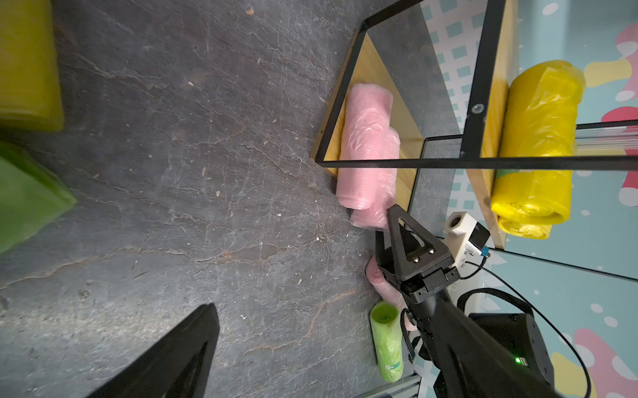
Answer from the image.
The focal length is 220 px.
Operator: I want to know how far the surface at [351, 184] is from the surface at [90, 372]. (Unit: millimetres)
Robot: 259 mm.
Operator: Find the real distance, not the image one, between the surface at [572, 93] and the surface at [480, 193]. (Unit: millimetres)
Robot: 106 mm.
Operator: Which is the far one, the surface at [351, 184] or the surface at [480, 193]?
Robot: The surface at [351, 184].
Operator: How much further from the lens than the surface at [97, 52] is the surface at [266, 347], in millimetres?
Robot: 111 mm.
